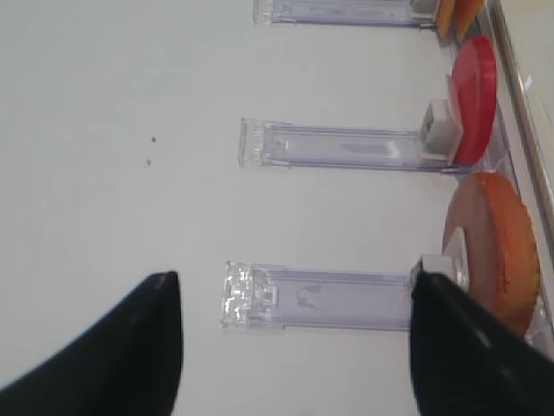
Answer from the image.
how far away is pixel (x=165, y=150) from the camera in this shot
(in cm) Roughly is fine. Close to 37 cm.
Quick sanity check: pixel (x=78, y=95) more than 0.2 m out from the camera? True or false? True.
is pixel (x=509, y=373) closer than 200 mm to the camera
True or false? True.
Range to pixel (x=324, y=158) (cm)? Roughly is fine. Somewhere near 36 cm.
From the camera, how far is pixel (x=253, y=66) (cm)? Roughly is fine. I'd estimate 41 cm.
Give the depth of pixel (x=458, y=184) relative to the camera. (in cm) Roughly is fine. It's 34 cm away.
